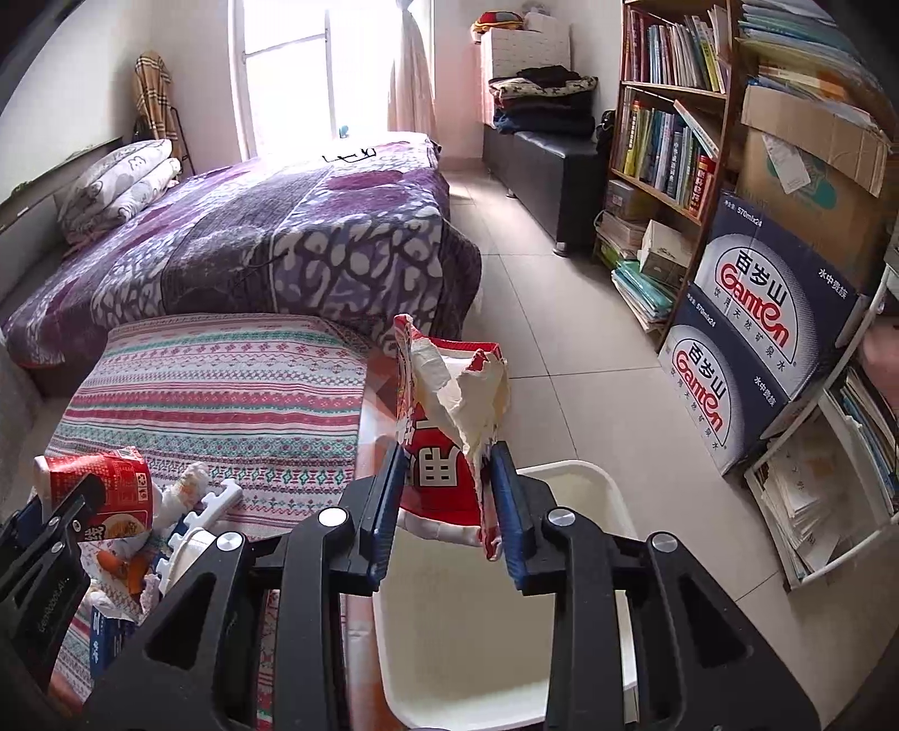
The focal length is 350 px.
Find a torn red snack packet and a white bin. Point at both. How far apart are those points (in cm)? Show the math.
Torn red snack packet: pixel (454, 387), depth ≈ 11.8 cm
White bin: pixel (463, 645), depth ≈ 32.4 cm
Gap across the image ≈ 33.5 cm
Depth gap = 32.4 − 11.8 = 20.6 cm
Distance = √(gap across the image² + depth gap²) = √(33.5² + 20.6²) = 39.3 cm
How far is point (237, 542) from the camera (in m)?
0.060
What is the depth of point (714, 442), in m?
0.568
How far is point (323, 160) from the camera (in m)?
0.940
